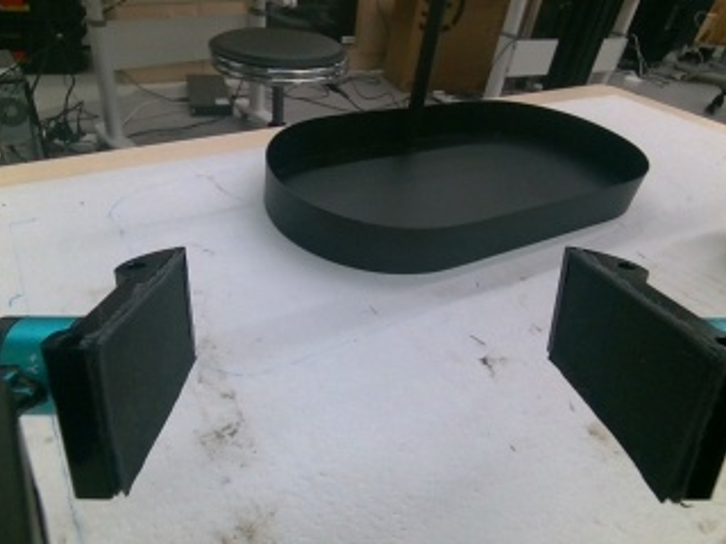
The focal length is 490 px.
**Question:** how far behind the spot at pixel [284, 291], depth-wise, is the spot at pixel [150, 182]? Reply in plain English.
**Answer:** Roughly 69 millimetres farther from the camera.

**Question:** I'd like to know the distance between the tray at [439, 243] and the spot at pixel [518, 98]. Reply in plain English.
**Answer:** Around 398 millimetres.

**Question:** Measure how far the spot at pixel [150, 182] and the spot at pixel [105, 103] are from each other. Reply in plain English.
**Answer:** Close to 1480 millimetres.

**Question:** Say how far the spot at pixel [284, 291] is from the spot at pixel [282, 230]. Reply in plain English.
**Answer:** Around 51 millimetres.

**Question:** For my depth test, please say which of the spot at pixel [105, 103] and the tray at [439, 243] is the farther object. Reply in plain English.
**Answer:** The more distant is the spot at pixel [105, 103].

